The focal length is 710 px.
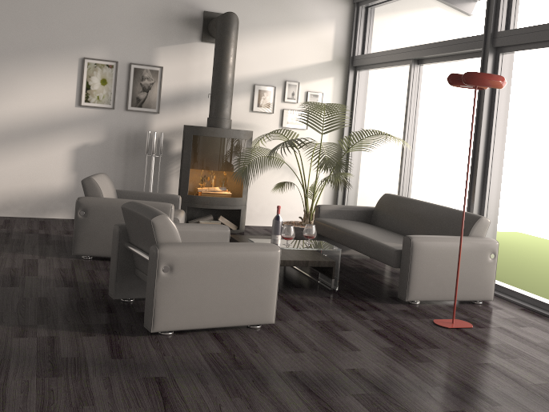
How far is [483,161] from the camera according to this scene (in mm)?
6505

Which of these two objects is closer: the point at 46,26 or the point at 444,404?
the point at 444,404

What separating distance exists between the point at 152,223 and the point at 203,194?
4.17m

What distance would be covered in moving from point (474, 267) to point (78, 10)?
5507mm

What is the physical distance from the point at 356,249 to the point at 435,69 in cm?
457

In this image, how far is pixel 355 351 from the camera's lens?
14.0 feet

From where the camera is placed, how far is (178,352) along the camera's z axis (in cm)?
403

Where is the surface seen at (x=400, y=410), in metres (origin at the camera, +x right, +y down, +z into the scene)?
(0.60, 0.97, 3.40)

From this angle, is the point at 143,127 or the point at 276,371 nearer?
the point at 276,371

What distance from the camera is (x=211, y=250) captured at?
4.34 m

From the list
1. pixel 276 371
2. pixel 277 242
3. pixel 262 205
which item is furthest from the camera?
pixel 262 205

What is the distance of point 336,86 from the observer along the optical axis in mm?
9461

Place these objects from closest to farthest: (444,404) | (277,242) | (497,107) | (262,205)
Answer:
(444,404) → (277,242) → (497,107) → (262,205)

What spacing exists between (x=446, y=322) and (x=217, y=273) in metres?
1.78

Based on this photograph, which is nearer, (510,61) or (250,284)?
(250,284)

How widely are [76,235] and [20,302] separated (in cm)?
153

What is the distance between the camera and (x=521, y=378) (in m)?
3.99

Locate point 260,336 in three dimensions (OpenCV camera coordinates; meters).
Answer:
(-0.08, 0.80, 4.44)

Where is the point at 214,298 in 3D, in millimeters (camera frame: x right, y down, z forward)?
(-363, 555, 4384)

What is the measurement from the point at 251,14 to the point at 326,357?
19.4ft

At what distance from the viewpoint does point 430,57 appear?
7592 millimetres

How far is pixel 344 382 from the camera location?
374 centimetres

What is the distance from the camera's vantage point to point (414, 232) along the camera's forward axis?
6.61 metres
